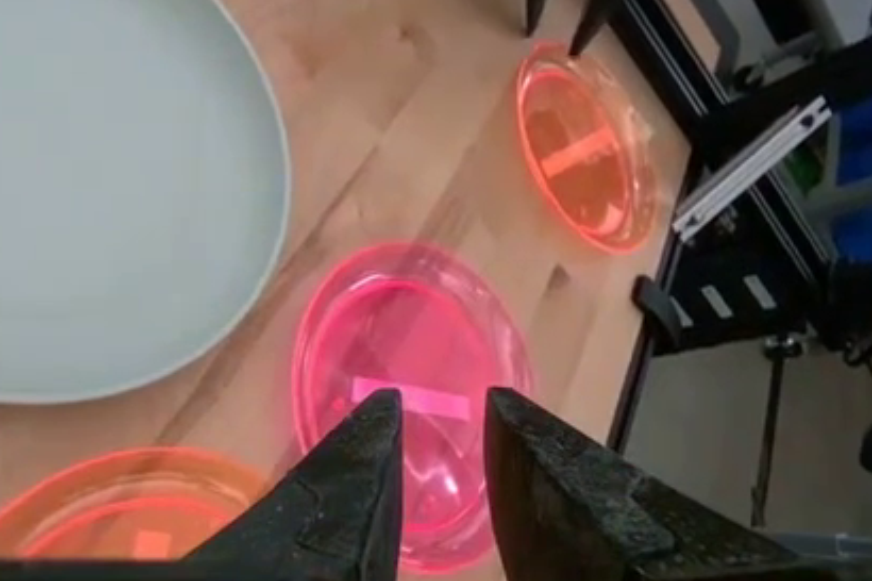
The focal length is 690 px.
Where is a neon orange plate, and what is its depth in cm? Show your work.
Position in the image: (581, 130)
Edge pixels: (528, 57), (643, 236)
Size in the image = sqrt((643 - 528)**2 + (236 - 57)**2) = 213 px
Real size ~ 15.5 cm
Depth = focal length * real size / size in the image = 690 * 15.5 / 213 = 50.2 cm
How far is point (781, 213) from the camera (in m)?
0.660
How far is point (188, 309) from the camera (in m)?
0.270
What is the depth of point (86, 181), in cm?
26.1
